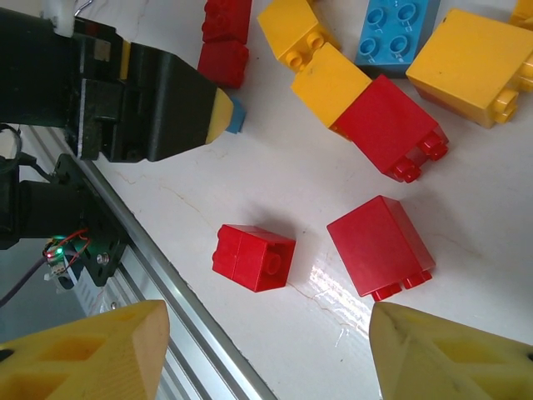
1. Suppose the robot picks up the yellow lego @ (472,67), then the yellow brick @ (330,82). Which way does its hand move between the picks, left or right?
left
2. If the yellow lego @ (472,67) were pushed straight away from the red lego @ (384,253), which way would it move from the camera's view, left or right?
right
